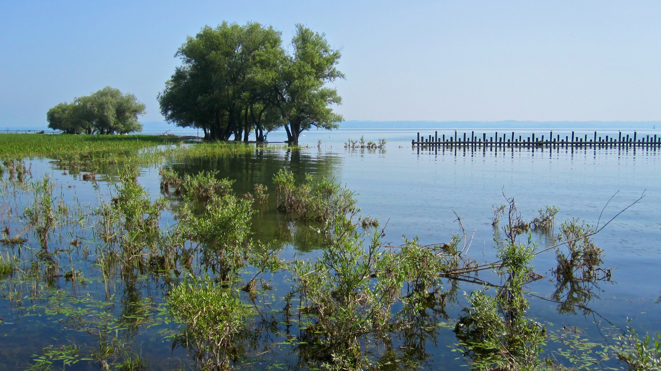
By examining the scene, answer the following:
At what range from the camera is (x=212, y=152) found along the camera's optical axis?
1474 inches

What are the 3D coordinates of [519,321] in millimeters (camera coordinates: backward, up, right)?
(-5555, -1646, 2277)

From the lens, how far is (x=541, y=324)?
20.8 feet

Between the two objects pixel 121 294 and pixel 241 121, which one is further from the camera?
pixel 241 121

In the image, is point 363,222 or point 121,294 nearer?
point 121,294

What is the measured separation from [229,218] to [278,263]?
1.03 meters

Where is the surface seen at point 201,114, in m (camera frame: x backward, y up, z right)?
(-54.03, 8.30, -15.12)

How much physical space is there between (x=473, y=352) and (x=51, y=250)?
26.0 feet

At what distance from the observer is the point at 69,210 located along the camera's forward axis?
12.3 m

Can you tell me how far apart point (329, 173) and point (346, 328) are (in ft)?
63.5

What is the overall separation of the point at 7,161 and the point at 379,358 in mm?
24879

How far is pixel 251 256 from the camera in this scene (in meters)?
7.93

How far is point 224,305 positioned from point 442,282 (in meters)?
4.20

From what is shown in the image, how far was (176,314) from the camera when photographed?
493 cm

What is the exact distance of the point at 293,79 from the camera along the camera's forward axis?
154 ft

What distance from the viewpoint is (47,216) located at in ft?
30.0

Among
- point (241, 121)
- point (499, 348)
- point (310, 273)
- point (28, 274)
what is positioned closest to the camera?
point (499, 348)

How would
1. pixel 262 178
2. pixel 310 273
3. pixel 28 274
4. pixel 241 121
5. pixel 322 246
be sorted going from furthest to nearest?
pixel 241 121 > pixel 262 178 > pixel 322 246 > pixel 28 274 > pixel 310 273

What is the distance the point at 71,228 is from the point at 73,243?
1.36m

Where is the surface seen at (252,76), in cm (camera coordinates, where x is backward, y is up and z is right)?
(-4753, 1128, -801)

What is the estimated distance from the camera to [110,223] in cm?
895

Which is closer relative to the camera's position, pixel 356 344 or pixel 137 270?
pixel 356 344

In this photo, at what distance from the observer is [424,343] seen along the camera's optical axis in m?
5.79
